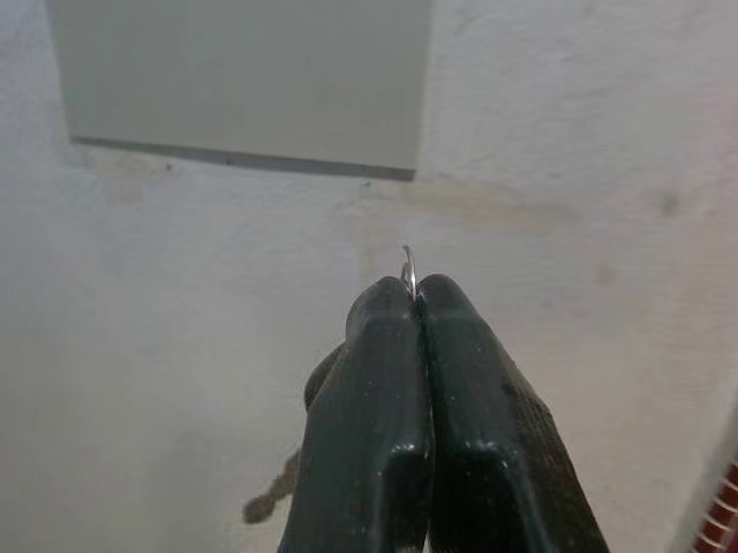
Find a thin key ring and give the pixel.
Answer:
[407,267]

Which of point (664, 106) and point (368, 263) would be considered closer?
point (664, 106)

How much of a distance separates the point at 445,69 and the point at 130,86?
0.776 ft

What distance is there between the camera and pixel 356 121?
0.333 m

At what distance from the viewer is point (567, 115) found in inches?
12.19

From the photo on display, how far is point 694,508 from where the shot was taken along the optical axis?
39.2 centimetres

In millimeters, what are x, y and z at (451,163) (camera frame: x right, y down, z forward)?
(58, -77, 333)

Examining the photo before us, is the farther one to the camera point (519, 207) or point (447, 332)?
point (519, 207)

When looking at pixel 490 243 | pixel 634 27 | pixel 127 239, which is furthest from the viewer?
pixel 127 239

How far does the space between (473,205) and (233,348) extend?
24.5 centimetres

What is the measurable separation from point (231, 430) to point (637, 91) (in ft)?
1.434

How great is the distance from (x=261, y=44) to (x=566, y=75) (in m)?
0.207

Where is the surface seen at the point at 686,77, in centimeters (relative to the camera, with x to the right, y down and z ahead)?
(19.8, -12.1, 29.1)

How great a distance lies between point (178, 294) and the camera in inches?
16.30

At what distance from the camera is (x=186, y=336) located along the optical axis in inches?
16.84

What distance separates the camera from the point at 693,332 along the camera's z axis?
1.143ft

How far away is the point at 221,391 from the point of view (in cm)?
44.1

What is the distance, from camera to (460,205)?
343 millimetres
